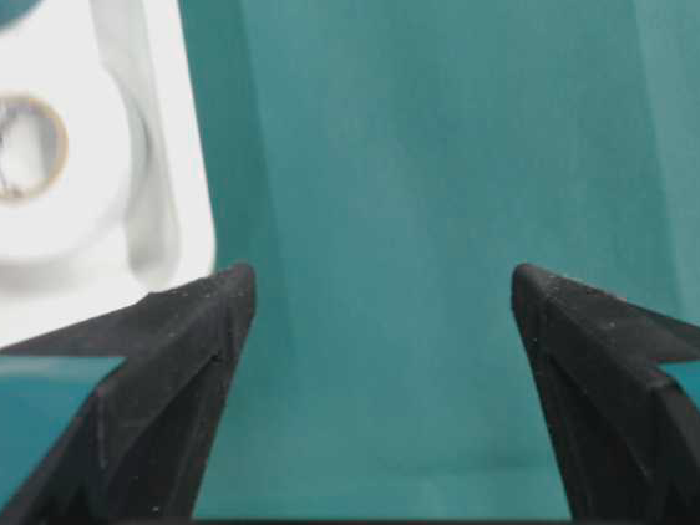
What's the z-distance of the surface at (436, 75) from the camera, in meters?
Estimated at 0.272 meters.
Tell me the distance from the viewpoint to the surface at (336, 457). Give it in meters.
It's about 0.273 meters away.
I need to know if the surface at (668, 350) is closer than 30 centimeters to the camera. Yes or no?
Yes.
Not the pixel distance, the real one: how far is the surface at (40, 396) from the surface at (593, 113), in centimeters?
Just about 21.7 centimeters.
